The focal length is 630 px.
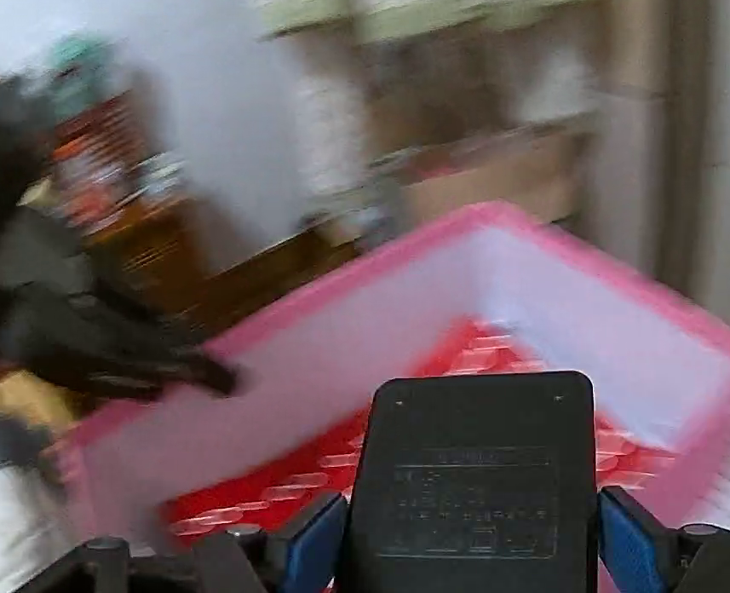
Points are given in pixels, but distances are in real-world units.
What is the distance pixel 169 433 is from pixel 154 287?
93.1 cm

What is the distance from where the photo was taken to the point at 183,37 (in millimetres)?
1383

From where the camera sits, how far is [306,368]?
38.7 centimetres

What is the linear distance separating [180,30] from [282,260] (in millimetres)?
716

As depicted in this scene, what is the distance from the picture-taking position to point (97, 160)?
1.19 metres

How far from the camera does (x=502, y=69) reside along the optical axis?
3.932 feet

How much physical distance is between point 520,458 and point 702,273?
44.25 inches

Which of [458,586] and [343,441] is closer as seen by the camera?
[458,586]

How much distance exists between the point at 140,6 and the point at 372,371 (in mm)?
1248

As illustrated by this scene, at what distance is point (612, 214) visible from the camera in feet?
4.38

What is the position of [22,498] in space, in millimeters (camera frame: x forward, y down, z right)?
(814, 278, -521)

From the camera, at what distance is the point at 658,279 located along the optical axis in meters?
1.32

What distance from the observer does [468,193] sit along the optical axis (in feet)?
3.79

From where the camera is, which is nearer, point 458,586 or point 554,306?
point 458,586

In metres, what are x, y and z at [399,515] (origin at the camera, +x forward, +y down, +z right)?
(0.119, 0.043, 0.006)

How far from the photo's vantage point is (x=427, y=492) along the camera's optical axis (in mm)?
121

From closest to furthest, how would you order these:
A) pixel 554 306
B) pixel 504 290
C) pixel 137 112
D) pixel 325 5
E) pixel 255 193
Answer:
pixel 554 306, pixel 504 290, pixel 325 5, pixel 137 112, pixel 255 193

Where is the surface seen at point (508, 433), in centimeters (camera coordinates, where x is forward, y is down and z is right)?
(12.7, 2.8, 2.9)

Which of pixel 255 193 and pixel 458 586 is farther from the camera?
pixel 255 193

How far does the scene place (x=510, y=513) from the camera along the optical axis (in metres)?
0.11

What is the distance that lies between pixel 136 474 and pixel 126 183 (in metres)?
1.01

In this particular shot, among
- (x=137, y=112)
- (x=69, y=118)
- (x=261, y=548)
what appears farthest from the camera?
(x=137, y=112)
